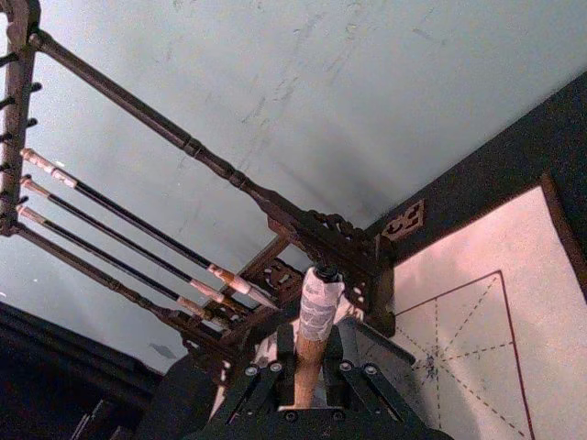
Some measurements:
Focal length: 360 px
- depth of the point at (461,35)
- 27.3 centimetres.
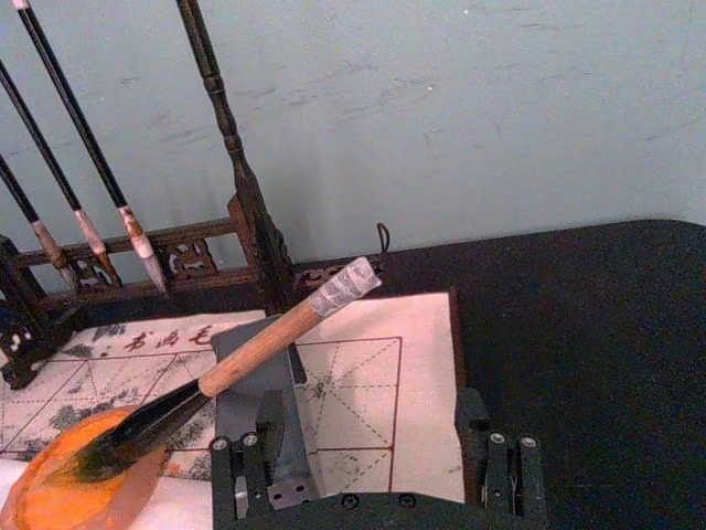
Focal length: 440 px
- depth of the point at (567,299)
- 33.2 centimetres.
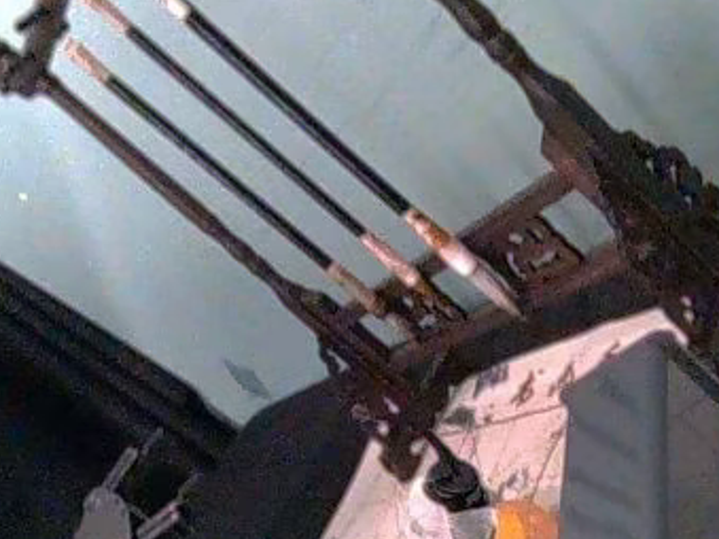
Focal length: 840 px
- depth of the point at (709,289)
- 35.5 centimetres.
